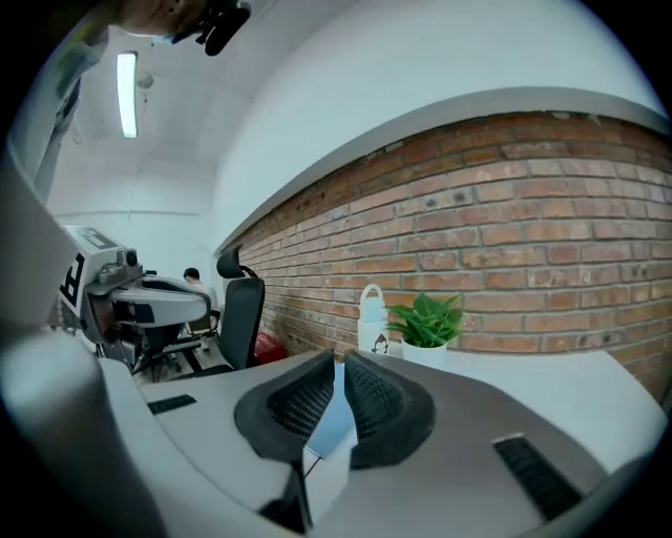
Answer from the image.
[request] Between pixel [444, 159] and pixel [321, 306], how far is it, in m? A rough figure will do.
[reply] Approx. 0.77 m
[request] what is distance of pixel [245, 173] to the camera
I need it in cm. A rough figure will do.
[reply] Approx. 110 cm
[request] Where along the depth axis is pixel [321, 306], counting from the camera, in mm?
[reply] Approx. 763 mm
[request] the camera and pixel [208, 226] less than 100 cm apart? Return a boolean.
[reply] False
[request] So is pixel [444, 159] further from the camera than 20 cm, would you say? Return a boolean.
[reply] True
